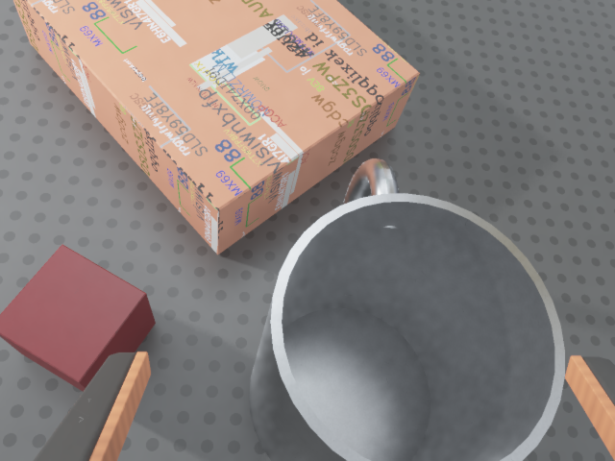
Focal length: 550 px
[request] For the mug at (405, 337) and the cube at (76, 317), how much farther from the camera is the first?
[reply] 5.3 cm
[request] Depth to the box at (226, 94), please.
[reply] 25.9 cm
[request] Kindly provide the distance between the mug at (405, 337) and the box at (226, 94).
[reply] 14.3 cm
